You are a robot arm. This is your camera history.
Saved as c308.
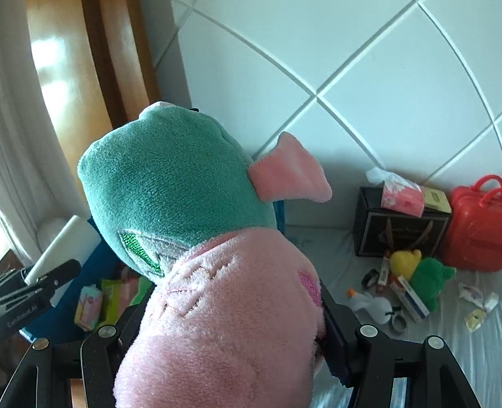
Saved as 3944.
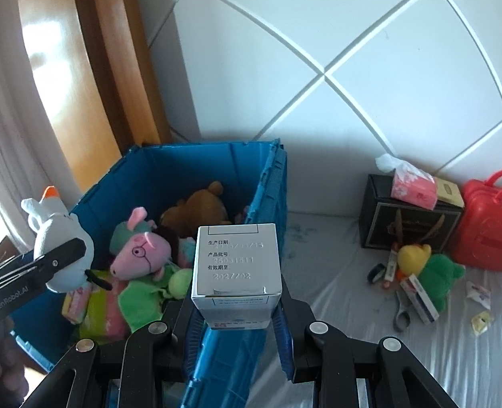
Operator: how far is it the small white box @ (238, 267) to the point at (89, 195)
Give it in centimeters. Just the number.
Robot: 51.0
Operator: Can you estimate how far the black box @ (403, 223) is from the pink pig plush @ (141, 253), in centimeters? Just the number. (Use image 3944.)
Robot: 60.4
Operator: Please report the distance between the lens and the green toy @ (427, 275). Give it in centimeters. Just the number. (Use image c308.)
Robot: 48.0
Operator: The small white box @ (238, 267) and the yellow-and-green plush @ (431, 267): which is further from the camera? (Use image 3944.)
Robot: yellow-and-green plush
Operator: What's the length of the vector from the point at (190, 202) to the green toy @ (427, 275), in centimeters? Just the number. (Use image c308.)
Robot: 63.3
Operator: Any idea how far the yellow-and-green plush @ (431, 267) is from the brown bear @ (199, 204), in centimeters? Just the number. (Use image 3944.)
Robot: 59.5
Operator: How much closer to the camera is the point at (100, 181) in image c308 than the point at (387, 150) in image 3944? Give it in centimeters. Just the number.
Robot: 48.8
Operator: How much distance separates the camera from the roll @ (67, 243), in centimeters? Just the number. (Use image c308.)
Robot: 20.6
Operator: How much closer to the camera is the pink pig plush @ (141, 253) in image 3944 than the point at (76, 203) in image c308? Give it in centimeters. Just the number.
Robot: 60.5
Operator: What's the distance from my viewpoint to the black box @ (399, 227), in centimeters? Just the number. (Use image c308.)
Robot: 57.9
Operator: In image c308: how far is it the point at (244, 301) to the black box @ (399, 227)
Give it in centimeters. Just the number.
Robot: 65.2
